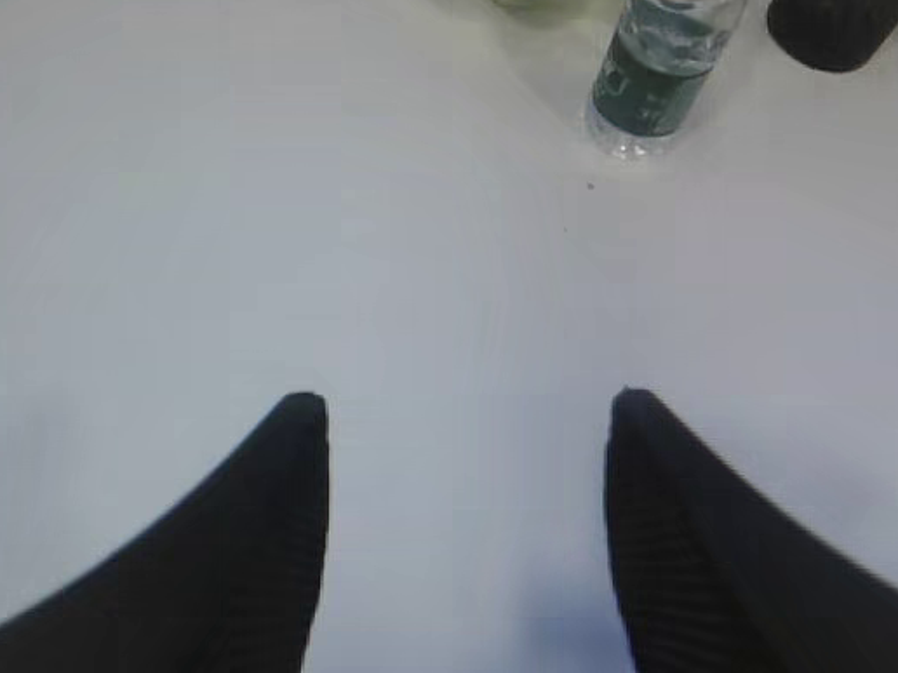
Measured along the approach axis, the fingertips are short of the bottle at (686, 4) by 34.2cm.
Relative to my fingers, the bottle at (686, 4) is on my right.
